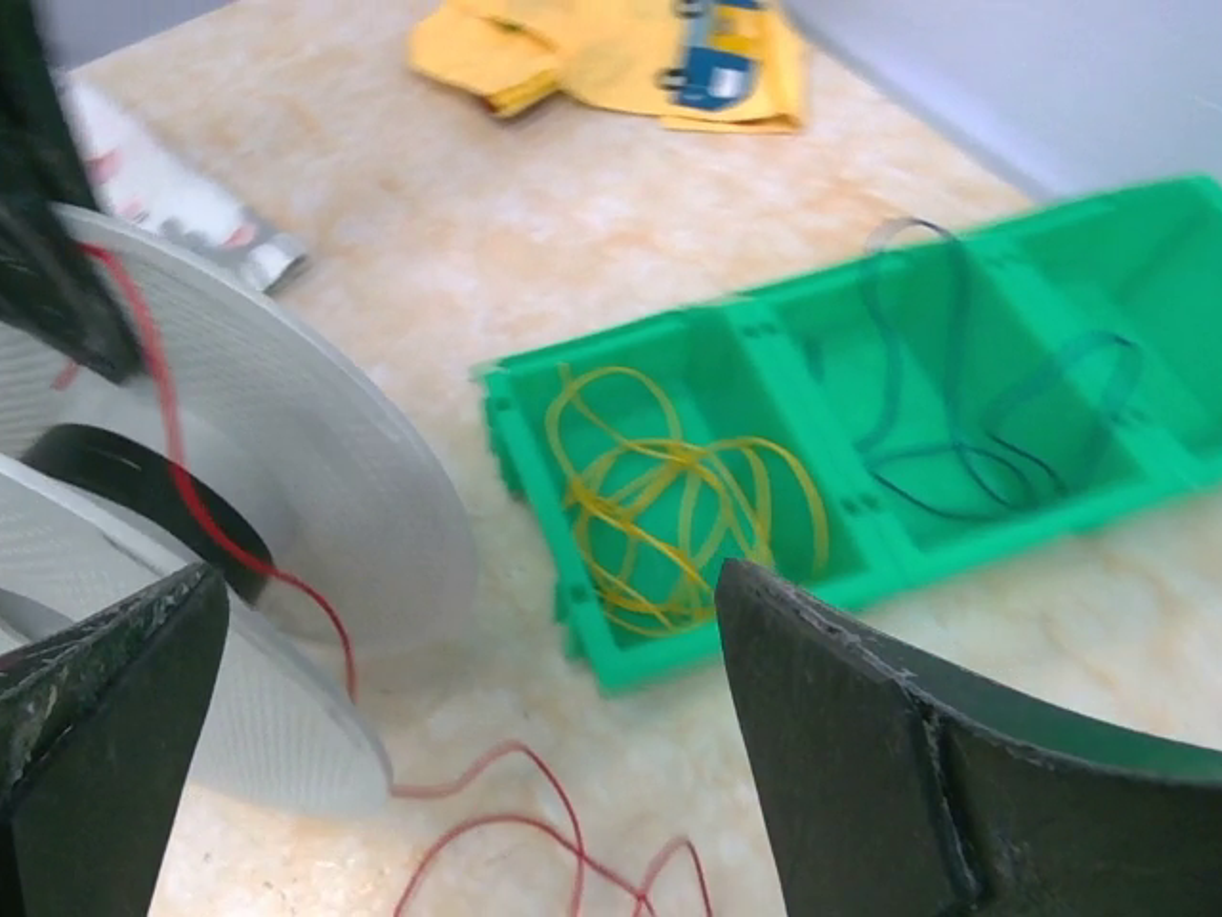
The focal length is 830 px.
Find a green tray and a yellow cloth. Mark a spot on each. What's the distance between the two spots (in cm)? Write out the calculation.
Green tray: at (1142, 281), depth ≈ 42.7 cm
Yellow cloth: at (686, 62), depth ≈ 54.7 cm
Gap in the image plane ≈ 27.3 cm
Depth gap = 54.7 - 42.7 = 12.0 cm
Total distance = √(gap in the image plane² + depth gap²) = √(27.3² + 12.0²) = 29.8 cm
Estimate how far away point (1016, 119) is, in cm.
50.9
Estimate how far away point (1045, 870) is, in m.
0.063
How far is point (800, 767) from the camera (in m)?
0.111
